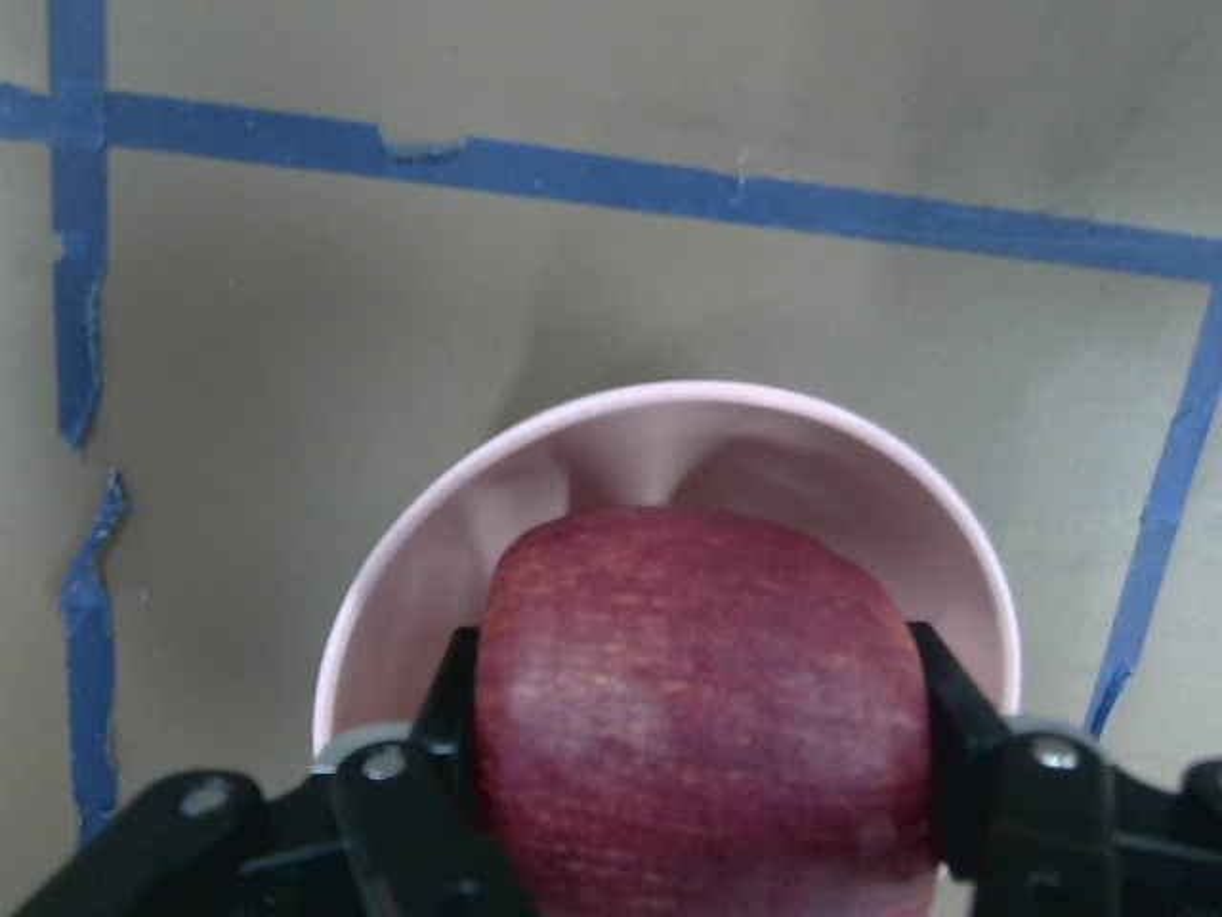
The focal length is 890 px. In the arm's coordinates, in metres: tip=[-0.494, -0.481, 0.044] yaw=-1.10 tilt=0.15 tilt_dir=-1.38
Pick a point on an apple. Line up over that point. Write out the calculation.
Apple: pixel (701, 715)
Spot straight below the gripper: (691, 672)
Gap right in the image ≈ -0.005 m
Gap up in the image ≈ 0.012 m, after correcting for the viewing angle (in raw pixels, the point is below the landing spot)
Image right, in the arm's axes = (cos(yaw), sin(yaw)) = (cos(-1.10), sin(-1.10)) = (0.454, -0.891)
Image up, in the arm's axes = (-sin(yaw), cos(yaw)) = (0.891, 0.454)
Move = gap right · image right + gap up · image up = -0.005 · (0.454, -0.891) + 0.012 · (0.891, 0.454) = (0.008, 0.010) m
Goal = tip + move = (-0.494, -0.481) + (0.008, 0.010) = (-0.486, -0.471) m
Distance to move = √(0.008² + 0.010²) = 0.013 m
Already lined up (within 0.02 m)? 0.013 < 0.02, so yes
